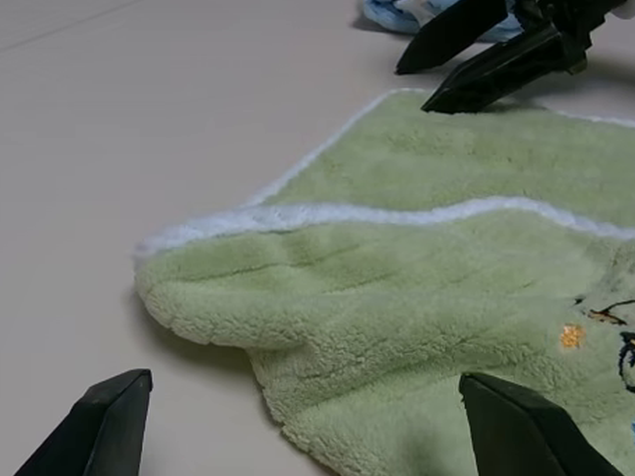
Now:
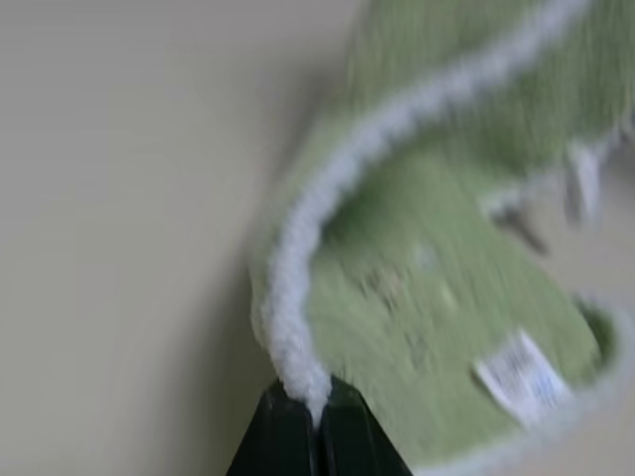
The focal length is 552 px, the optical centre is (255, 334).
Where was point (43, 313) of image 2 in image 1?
[28, 281]
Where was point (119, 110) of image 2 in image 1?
[82, 83]
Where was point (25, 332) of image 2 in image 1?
[12, 302]
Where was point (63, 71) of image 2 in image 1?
[22, 56]
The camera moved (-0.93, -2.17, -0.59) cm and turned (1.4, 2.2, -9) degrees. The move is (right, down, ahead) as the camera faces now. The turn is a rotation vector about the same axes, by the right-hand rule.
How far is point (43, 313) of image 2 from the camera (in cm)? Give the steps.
In image 1: (28, 281)
Lens distortion: small
Corrected for the turn = (28, 281) rotated by (-1.4, -2.2, 9) degrees = (14, 257)
Shift in y = 257 - 313 = -56 px
Pixels from centre = 257 - 334 = -77 px
Depth = (focal length * move down - pixels from centre * move ahead) / shift = (552 * (-2.17) - (-77) * (-0.59)) / (-56) = (-1197.84 - 45.43) / (-56) = -1243.27 / (-56) = 22.2 cm
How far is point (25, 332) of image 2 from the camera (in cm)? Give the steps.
In image 1: (12, 302)
Lens distortion: small
Corrected for the turn = (12, 302) rotated by (-1.4, -2.2, 9) degrees = (-6, 275)
Shift in y = 275 - 332 = -57 px
Pixels from centre = 275 - 334 = -59 px
Depth = (focal length * move down - pixels from centre * move ahead) / shift = (552 * (-2.17) - (-59) * (-0.59)) / (-57) = (-1197.84 - 34.81) / (-57) = -1232.65 / (-57) = 21.6 cm
